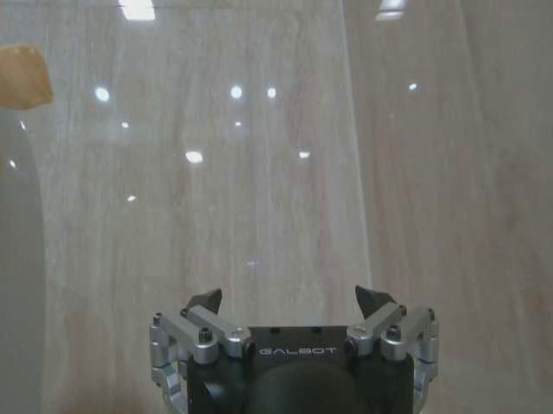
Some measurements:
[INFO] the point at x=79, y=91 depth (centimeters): 49.5
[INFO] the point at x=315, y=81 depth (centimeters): 53.4
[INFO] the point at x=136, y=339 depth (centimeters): 43.2
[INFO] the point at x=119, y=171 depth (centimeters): 47.3
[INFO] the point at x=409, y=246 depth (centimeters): 37.0
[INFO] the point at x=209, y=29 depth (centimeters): 54.0
